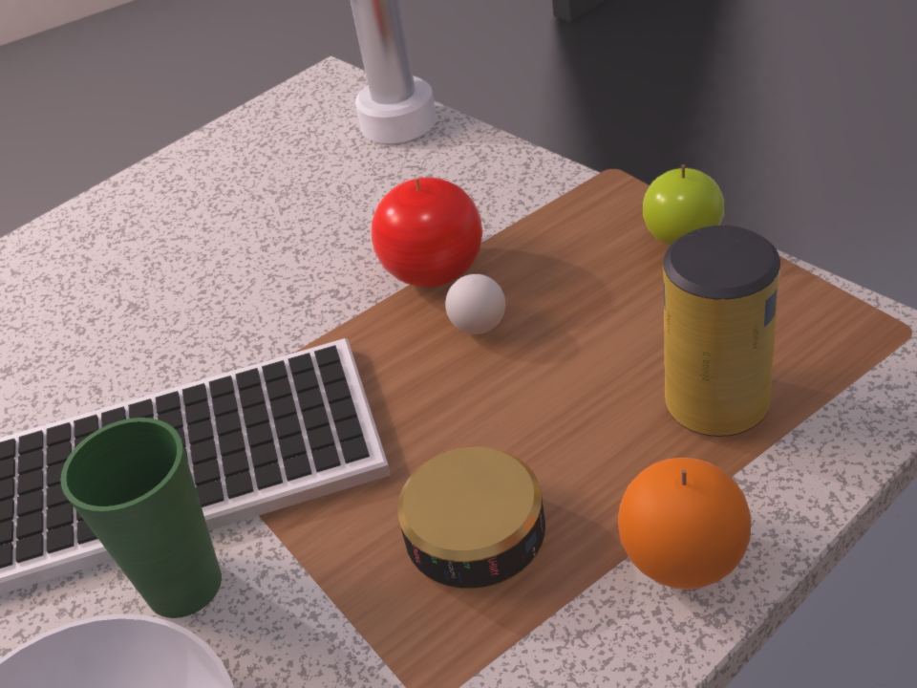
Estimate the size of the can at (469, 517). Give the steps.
Physical span ≈ 8.2 cm
Opposite edges: (401, 528), (543, 507)
Apparent span = √((543 − 401)² + (528 − 507)²) = 144 px
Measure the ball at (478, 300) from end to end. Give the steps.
Physical span ≈ 4.1 cm
Opposite edges: (454, 325), (496, 283)
Apparent span = √((496 − 454)² + (325 − 283)²) = 59 px
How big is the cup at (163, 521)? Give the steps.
Physical span ≈ 12.2 cm
Opposite edges: (96, 431), (217, 592)
Apparent span = √((217 − 96)² + (592 − 431)²) = 201 px
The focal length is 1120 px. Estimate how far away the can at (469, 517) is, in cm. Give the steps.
Distance = focal length × physical span / apparent span = 1120 × 8.2 / 144 = 63.8 cm
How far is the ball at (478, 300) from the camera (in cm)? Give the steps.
Distance = focal length × physical span / apparent span = 1120 × 4.1 / 59 = 77.8 cm
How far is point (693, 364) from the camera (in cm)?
66.7
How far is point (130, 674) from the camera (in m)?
0.615
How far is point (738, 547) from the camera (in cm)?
59.5
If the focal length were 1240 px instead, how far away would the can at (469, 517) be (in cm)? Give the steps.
Distance = focal length × physical span / apparent span = 1240 × 8.2 / 144 = 70.6 cm
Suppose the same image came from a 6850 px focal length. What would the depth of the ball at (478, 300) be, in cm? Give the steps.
Distance = focal length × physical span / apparent span = 6850 × 4.1 / 59 = 476.0 cm
